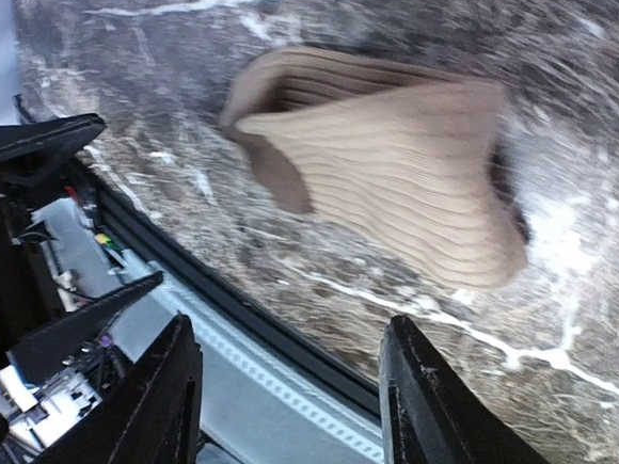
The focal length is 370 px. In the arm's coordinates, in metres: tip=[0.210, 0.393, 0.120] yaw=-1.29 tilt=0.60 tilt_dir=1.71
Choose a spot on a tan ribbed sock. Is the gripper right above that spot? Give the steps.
Tan ribbed sock: at (378, 146)
Going straight down, the gripper lands at: (404, 205)
Error right in the picture: about -0.011 m
Error up in the picture: about 0.022 m
Picture right, in the arm's axes = (cos(yaw), sin(yaw)) = (cos(-1.29), sin(-1.29)) = (0.277, -0.961)
Picture up, in the arm's axes = (-sin(yaw), cos(yaw)) = (0.961, 0.277)
Move = error right * picture right + error up * picture up = -0.011 * (0.277, -0.961) + 0.022 * (0.961, 0.277) = (0.018, 0.017) m
New position = tip + move = (0.210, 0.393) + (0.018, 0.017) = (0.228, 0.410) m
Length of the move = sqrt(0.018^2 + 0.017^2) = 0.025 m
Lined up (within 0.02 m)? 0.025 >= 0.02, so no
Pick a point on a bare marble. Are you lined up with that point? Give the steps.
Bare marble: at (139, 37)
Going straight down, the gripper lands at: (404, 205)
Error right in the picture: about -0.208 m
Error up in the picture: about 0.060 m
Picture right, in the arm's axes = (cos(yaw), sin(yaw)) = (cos(-1.29), sin(-1.29)) = (0.277, -0.961)
Picture up, in the arm's axes = (-sin(yaw), cos(yaw)) = (0.961, 0.277)
Move = error right * picture right + error up * picture up = -0.208 * (0.277, -0.961) + 0.060 * (0.961, 0.277) = (0.000, 0.217) m
New position = tip + move = (0.210, 0.393) + (0.000, 0.217) = (0.210, 0.610) m
Length of the move = sqrt(0.000^2 + 0.217^2) = 0.217 m
Lined up (within 0.02 m)? 0.217 >= 0.02, so no
